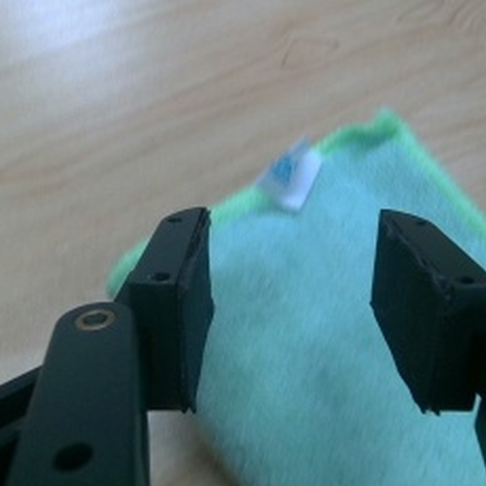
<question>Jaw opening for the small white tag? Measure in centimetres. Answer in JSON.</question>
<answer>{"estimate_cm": 1.7}</answer>
